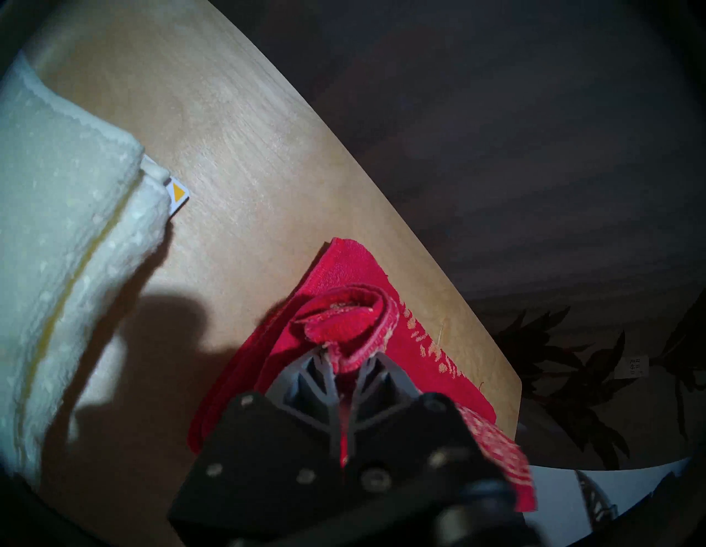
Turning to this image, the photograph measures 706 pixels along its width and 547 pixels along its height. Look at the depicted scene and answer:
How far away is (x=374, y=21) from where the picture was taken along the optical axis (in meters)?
0.538

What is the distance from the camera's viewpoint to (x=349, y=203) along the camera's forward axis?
0.235 meters

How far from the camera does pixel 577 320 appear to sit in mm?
973

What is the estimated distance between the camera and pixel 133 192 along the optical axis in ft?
0.294

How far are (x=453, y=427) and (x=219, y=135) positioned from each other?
0.195m

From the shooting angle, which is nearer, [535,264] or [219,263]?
[219,263]

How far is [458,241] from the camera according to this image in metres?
0.954

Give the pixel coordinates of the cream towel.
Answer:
[69, 236]

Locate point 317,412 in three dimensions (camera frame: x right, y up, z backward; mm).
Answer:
(-10, -46, -85)

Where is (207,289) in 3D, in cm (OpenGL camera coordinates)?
(-7.9, -1.0, -14.6)

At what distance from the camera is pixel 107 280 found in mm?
82

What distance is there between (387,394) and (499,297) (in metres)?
1.156

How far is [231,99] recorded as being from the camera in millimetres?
171

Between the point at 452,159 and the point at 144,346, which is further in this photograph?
the point at 452,159

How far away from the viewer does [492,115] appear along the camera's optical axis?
0.604m

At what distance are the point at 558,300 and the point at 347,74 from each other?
3.519 feet

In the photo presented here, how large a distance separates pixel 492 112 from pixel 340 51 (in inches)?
16.38
